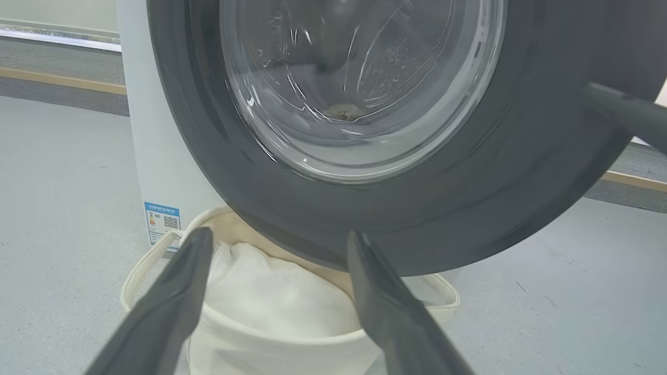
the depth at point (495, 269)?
33.8in.
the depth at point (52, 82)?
45.1in.
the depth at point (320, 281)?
23.7in.
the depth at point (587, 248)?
39.6in.
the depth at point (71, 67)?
45.4in.
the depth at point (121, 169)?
36.5in.
